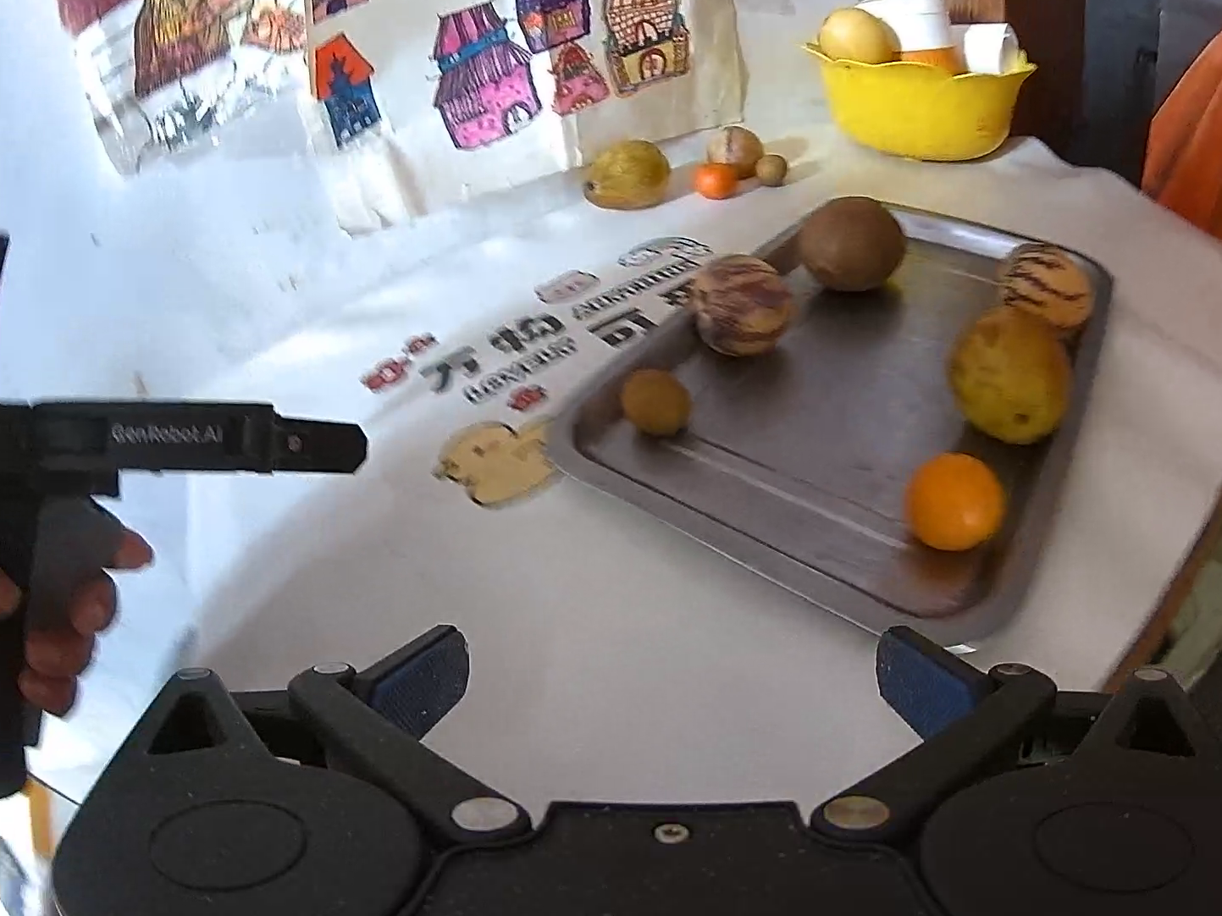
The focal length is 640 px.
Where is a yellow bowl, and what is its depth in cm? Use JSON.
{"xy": [902, 107], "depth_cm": 42.8}
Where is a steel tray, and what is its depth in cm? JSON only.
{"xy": [799, 451], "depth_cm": 26.4}
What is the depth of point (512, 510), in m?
0.26
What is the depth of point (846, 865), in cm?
5.0
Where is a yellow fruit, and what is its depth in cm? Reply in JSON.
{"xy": [1005, 367], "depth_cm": 21.6}
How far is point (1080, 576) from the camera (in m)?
0.20
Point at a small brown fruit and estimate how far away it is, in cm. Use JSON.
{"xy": [657, 405], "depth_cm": 27.1}
